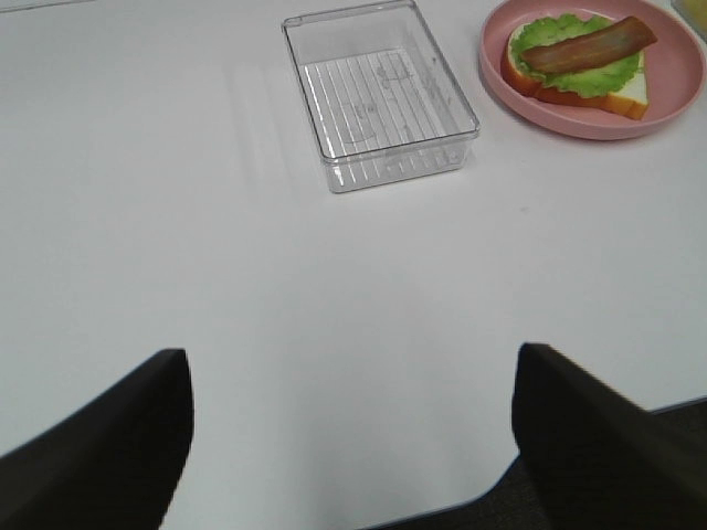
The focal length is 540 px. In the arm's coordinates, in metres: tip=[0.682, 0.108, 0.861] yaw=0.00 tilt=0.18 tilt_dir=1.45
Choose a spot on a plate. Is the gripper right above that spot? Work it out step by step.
Plate: pixel (674, 87)
Spot straight below the gripper: (335, 214)
Gap right in the picture ~ 0.271 m
Gap up in the picture ~ 0.099 m
Picture right, in the arm's axes = (cos(yaw), sin(yaw)) = (cos(0.00), sin(0.00)) = (1.000, 0.000)
Picture up, in the arm's axes = (-sin(yaw), cos(yaw)) = (0.000, 1.000)
Move = gap right * picture right + gap up * picture up = 0.271 * (1.000, 0.000) + 0.099 * (0.000, 1.000) = (0.271, 0.099) m
Target = tip + move = (0.682, 0.108) + (0.271, 0.099) = (0.953, 0.207) m
Length of the move = sqrt(0.271**2 + 0.099**2) = 0.289 m
Lined up (within 0.02 m)? 0.289 >= 0.02, so no
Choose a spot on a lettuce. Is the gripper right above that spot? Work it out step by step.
Lettuce: pixel (598, 82)
Spot straight below the gripper: (335, 214)
Gap right in the picture ~ 0.200 m
Gap up in the picture ~ 0.101 m
Picture right, in the arm's axes = (cos(yaw), sin(yaw)) = (cos(0.00), sin(0.00)) = (1.000, 0.000)
Picture up, in the arm's axes = (-sin(yaw), cos(yaw)) = (0.000, 1.000)
Move = gap right * picture right + gap up * picture up = 0.200 * (1.000, 0.000) + 0.101 * (0.000, 1.000) = (0.200, 0.101) m
Target = tip + move = (0.682, 0.108) + (0.200, 0.101) = (0.882, 0.209) m
Length of the move = sqrt(0.200**2 + 0.101**2) = 0.224 m
Lined up (within 0.02 m)? 0.224 >= 0.02, so no
